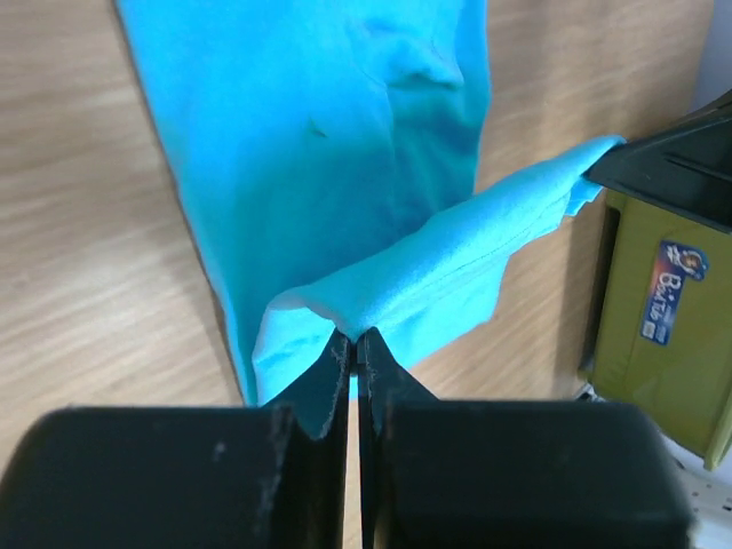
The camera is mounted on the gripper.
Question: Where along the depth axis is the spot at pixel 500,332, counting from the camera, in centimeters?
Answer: Maybe 41.6 centimeters.

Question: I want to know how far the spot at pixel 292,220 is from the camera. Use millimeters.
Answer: It's roughly 224 millimeters from the lens.

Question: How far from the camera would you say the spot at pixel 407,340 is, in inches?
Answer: The spot at pixel 407,340 sits about 11.9 inches away.

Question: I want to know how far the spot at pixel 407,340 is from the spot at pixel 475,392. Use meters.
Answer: It comes to 0.158 meters.

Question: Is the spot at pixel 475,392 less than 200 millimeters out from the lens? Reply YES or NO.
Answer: NO

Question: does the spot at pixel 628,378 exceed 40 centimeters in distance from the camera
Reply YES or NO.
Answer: YES

